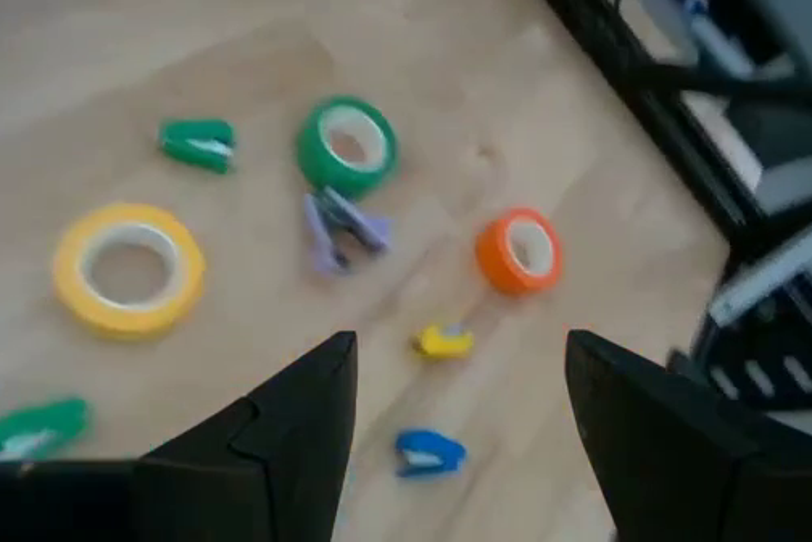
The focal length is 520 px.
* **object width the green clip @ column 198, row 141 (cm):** 2.5
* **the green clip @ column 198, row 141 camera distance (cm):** 28.3
